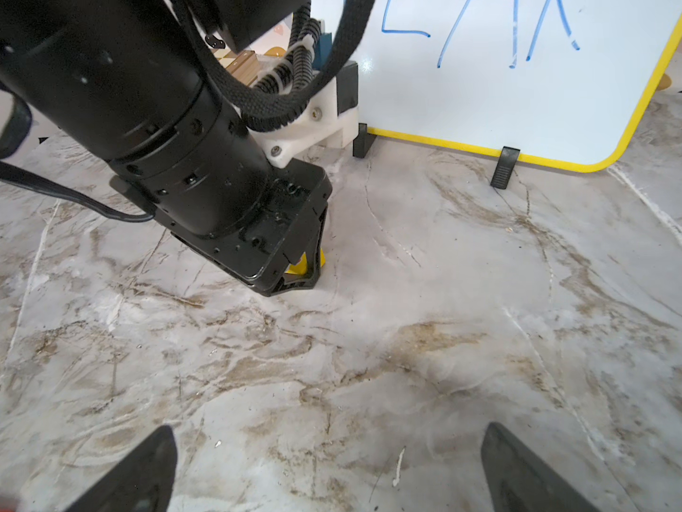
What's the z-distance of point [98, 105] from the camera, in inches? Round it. Maybe 4 inches.
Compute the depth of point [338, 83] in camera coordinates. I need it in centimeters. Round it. Around 19 centimeters.
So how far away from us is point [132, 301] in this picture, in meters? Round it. Depth: 0.27 meters.
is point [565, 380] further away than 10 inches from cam No.
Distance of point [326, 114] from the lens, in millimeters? That's 200 millimeters.
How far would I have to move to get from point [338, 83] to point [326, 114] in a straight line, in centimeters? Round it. About 2 centimeters apart.
